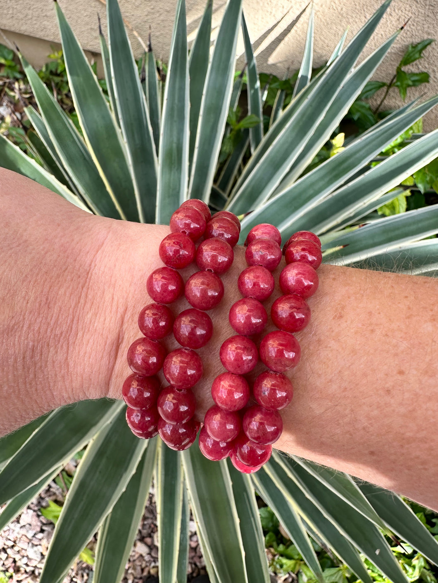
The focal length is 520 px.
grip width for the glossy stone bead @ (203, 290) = 0.4 inches
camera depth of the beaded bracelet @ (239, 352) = 5.1 inches
